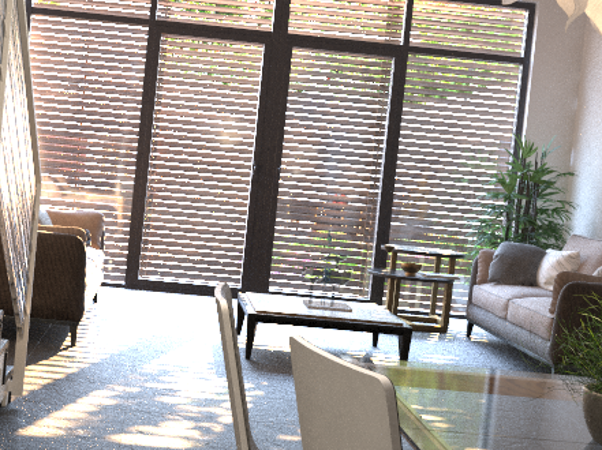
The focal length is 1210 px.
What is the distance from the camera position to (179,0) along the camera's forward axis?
10768 mm

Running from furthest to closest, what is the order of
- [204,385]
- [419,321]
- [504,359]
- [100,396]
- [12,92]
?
[419,321] → [504,359] → [204,385] → [100,396] → [12,92]

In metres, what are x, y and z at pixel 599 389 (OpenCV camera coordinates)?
(0.60, 0.33, 2.49)

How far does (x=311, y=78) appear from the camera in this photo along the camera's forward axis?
1094 centimetres

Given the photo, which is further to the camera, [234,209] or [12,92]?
[234,209]

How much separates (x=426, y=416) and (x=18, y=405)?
3338mm

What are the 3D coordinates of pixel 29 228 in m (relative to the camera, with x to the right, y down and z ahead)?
(-1.21, 0.02, 5.31)

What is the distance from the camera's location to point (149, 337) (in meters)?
8.04

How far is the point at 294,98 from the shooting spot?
10.9 metres

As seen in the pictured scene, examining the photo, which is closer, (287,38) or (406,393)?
(406,393)

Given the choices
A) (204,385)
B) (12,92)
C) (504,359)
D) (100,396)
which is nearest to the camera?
(12,92)

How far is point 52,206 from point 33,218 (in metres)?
5.40

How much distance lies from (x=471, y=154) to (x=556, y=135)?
1.05 meters

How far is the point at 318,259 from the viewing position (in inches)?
434

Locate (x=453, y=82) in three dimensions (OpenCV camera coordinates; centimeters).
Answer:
(138, -130, 1107)

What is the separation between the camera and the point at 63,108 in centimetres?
1070

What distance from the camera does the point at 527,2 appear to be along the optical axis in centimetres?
1100

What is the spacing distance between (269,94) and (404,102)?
1.24 meters

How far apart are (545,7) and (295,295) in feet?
11.2

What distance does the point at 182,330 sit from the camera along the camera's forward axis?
852cm

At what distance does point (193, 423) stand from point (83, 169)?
5.56 metres

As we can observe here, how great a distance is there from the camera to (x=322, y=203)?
11013 mm

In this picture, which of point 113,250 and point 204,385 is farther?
point 113,250
